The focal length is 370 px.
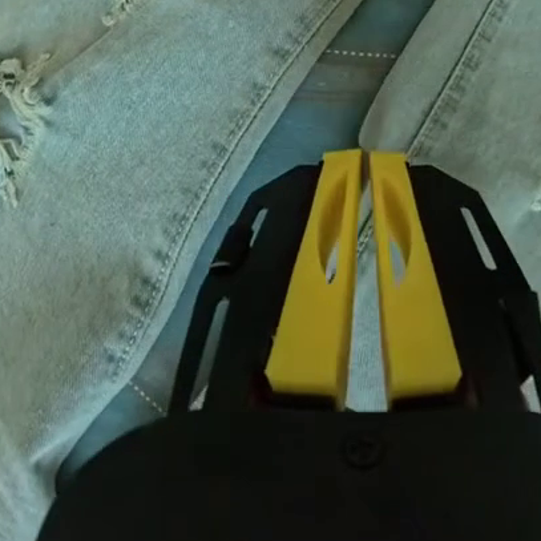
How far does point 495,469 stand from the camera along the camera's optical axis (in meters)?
0.05

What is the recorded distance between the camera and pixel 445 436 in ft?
0.17

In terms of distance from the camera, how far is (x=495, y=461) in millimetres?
48

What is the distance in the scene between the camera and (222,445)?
60 mm

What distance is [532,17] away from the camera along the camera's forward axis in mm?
176

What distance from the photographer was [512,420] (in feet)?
0.17

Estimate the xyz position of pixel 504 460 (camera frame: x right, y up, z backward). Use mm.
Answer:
(33, -32, -48)

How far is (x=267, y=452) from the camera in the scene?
58 millimetres

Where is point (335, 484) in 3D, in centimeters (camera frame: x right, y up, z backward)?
(0.8, -3.2, -5.2)

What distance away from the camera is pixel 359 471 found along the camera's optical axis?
0.05 meters

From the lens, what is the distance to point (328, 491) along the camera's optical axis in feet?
0.17
